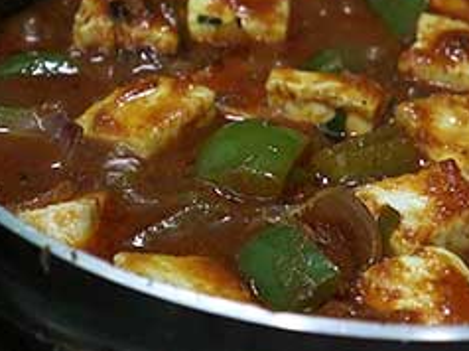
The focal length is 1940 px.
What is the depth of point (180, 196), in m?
0.478
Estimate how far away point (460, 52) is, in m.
0.536
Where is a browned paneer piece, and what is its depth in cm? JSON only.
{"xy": [436, 208], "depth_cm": 46.4}
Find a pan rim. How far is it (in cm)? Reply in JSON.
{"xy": [332, 322], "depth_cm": 38.8}
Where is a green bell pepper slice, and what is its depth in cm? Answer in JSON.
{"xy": [251, 156], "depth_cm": 48.0}
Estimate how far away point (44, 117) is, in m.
0.507
